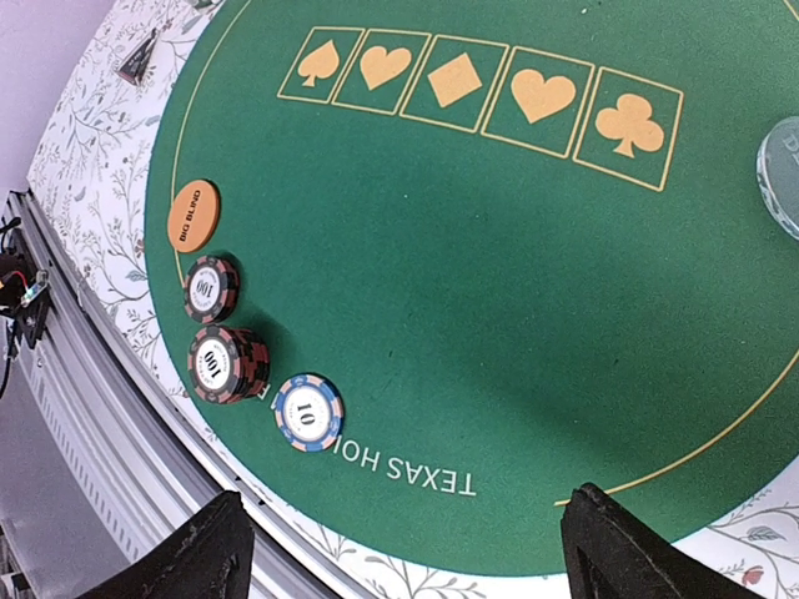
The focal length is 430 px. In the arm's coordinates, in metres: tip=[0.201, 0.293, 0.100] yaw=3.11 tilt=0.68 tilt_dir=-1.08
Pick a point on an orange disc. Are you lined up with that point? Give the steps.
Orange disc: at (195, 206)
Going straight down, the gripper lands at: (482, 441)
Error right in the image ≈ -0.175 m
Error up in the image ≈ 0.134 m
Image right, in the arm's axes = (cos(yaw), sin(yaw)) = (cos(3.11), sin(3.11)) = (-1.000, 0.032)
Image up, in the arm's axes = (-sin(yaw), cos(yaw)) = (-0.032, -1.000)
Move = error right × image right + error up × image up = -0.175 × (-1.000, 0.032) + 0.134 × (-0.032, -1.000) = (0.171, -0.140) m
Target = tip + move = (0.201, 0.293) + (0.171, -0.140) = (0.372, 0.153) m
Distance to move = √(0.171² + (-0.140)²) = 0.221 m
Lined up (within 0.02 m)? 0.221 ≥ 0.02, so no
